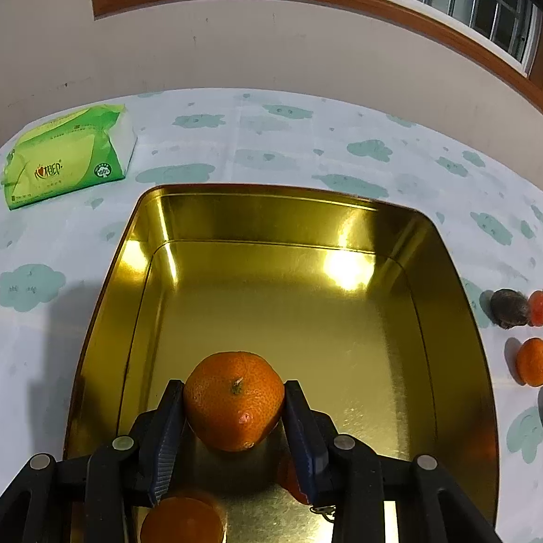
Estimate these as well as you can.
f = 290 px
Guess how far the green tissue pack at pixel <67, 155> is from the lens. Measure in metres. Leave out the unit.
0.189
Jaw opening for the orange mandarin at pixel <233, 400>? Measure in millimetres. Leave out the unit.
39
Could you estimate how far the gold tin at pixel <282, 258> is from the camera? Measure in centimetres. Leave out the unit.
18.1
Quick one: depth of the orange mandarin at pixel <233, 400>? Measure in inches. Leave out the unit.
3.9
